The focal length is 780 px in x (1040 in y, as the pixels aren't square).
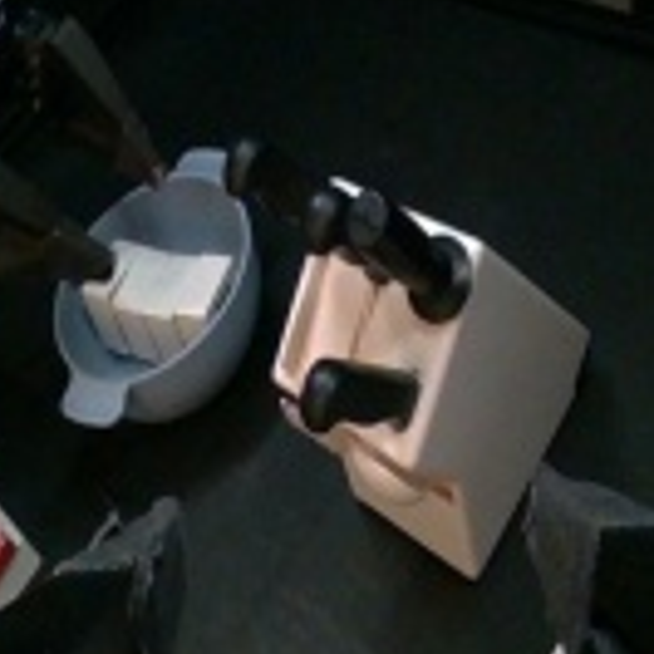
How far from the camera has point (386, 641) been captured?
15.17 inches

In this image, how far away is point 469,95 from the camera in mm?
589

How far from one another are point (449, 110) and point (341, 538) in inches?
10.83

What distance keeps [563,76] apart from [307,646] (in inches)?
14.22

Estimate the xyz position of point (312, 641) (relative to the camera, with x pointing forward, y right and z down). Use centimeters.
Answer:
(39.7, -0.8, 12.4)

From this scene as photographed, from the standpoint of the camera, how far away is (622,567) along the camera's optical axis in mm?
109

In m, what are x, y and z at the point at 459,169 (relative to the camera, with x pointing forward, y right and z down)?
(0.551, 0.093, -0.081)

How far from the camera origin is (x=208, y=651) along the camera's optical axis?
1.347 feet

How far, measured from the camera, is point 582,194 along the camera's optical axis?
50.5 centimetres

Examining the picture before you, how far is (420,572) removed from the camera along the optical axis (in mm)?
400

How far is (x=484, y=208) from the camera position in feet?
1.717

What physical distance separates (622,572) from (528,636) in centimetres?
27.7

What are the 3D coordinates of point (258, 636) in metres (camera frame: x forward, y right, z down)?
(0.407, -0.037, 0.125)

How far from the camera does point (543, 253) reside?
1.599 ft

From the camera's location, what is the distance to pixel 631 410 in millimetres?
412
